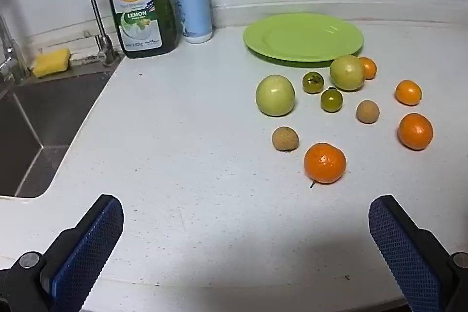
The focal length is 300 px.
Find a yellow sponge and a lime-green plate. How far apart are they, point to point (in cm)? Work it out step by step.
Yellow sponge: at (54, 62), depth ≈ 58.1 cm
Lime-green plate: at (288, 36), depth ≈ 56.2 cm
Gap in the image plane ≈ 52.7 cm
Depth gap = 58.1 - 56.2 = 1.9 cm
Total distance = √(gap in the image plane² + depth gap²) = √(52.7² + 1.9²) = 52.7 cm
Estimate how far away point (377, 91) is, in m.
0.401
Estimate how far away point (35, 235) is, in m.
0.243
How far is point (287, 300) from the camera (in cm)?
19.5
